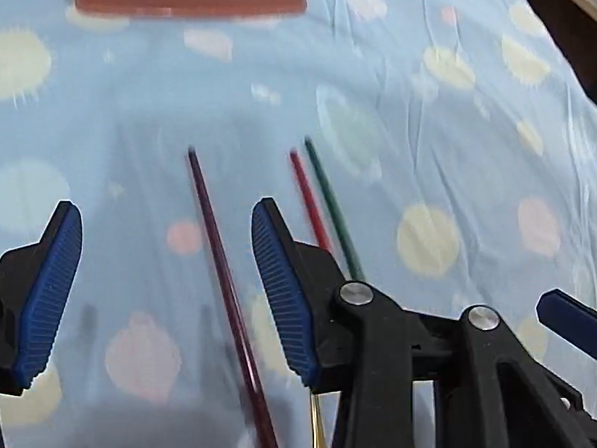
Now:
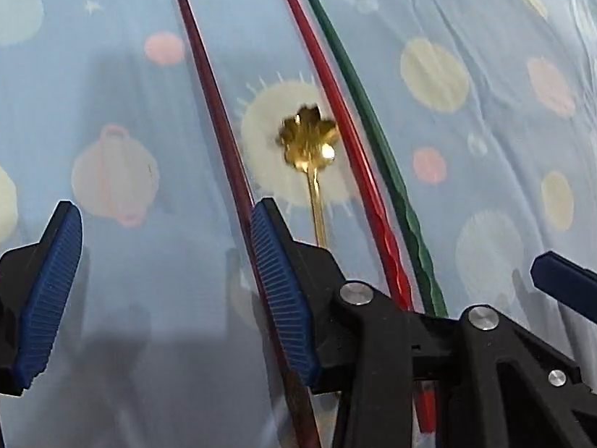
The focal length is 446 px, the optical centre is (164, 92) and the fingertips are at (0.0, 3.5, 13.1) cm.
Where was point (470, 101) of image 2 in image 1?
[459, 261]
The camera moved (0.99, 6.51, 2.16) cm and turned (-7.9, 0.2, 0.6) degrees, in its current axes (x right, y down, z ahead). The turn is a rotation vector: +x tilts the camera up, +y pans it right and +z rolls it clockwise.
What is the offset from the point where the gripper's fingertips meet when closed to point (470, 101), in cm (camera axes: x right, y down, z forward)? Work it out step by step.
Same point in image 1: (459, 261)
Lens distortion: too large to triangulate
Depth ≈ 20.3 cm
Right of the camera ≈ 16.8 cm
Down from the camera ≈ 0.5 cm
Offset = (right, down, depth) - fingertips = (16.8, 0.5, 20.3) - (0.0, 3.5, 13.1) = (16.8, -3.0, 7.2) cm
Between the fingers? no
